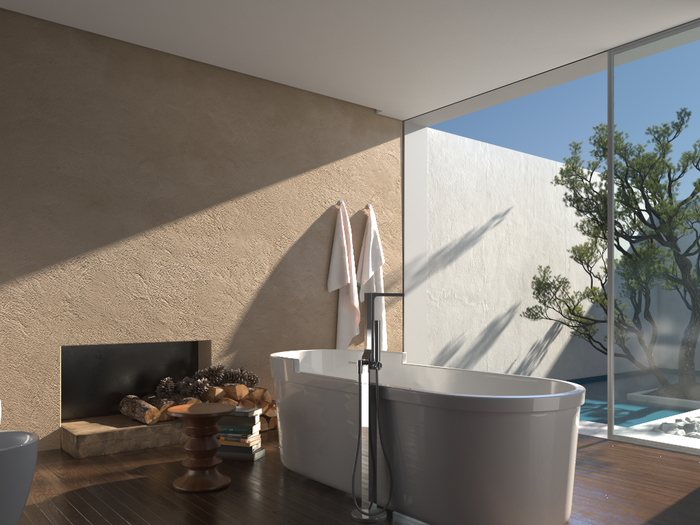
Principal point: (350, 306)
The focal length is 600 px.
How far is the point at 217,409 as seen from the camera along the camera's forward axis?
3.48 m

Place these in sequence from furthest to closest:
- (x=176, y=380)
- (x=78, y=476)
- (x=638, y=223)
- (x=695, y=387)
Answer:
(x=176, y=380) → (x=638, y=223) → (x=695, y=387) → (x=78, y=476)

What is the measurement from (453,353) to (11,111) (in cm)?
486

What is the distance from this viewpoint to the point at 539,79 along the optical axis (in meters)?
5.27

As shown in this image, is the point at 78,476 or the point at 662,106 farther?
the point at 662,106

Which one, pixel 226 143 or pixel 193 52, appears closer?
pixel 193 52

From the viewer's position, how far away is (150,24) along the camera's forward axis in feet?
13.9

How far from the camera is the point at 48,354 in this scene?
4.28 m

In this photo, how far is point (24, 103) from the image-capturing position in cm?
419

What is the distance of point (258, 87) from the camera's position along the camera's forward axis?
5.34 m

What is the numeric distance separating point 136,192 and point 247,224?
0.98 m

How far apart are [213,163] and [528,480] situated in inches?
145

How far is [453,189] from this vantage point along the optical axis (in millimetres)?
6937

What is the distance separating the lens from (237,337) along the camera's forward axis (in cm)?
521

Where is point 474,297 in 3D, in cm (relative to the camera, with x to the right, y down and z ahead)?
(148, -11, 717)

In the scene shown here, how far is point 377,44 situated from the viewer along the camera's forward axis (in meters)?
4.56

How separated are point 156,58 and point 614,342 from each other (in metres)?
4.20

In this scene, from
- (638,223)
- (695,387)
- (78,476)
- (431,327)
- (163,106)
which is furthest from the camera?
(431,327)

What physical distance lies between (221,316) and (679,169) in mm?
3669

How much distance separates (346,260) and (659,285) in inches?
106

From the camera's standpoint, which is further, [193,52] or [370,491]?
[193,52]

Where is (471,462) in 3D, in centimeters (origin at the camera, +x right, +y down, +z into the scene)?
(52, 67, 260)

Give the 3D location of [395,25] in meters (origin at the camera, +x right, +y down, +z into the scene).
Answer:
(0.32, -1.97, 4.25)
